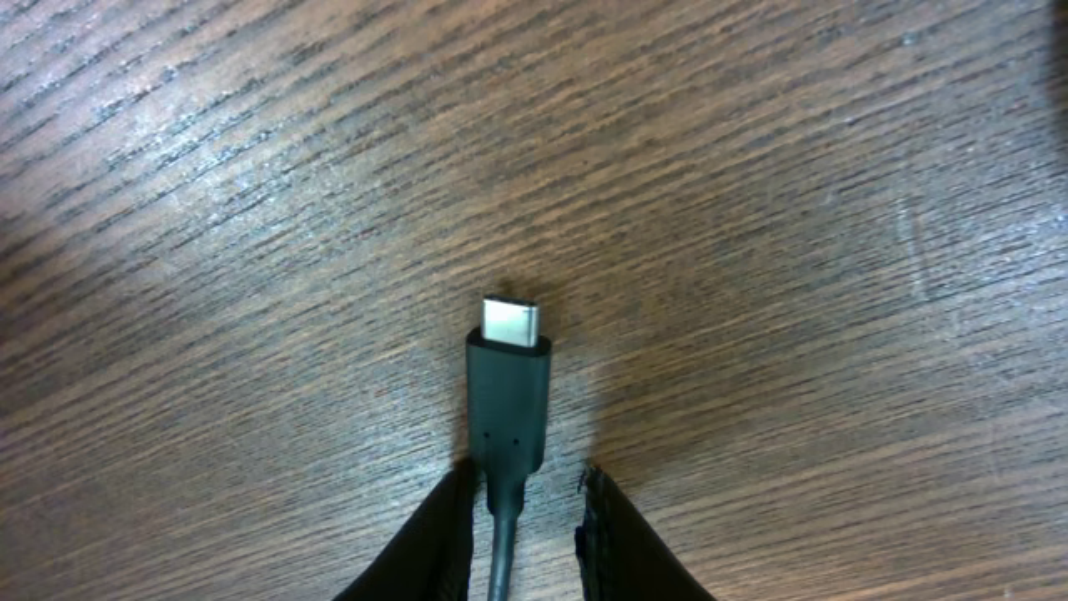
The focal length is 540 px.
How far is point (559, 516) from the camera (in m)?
0.10
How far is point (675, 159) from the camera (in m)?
0.07
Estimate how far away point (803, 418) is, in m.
0.09
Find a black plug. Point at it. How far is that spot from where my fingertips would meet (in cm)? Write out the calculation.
Where the fingertips would meet: pixel (527, 498), depth: about 9.5 cm
Black plug: pixel (509, 351), depth: about 7.7 cm
Forward = object depth - fingertip depth = 7.7 - 9.5 = -1.8 cm
Right of the fingertips: about -0.2 cm
Down from the fingertips: about -2.7 cm
Distance = sqrt(forward^2 + right^2 + down^2) = sqrt((-1.8)^2 + (-0.2)^2 + (-2.7)^2) = 3.3 cm
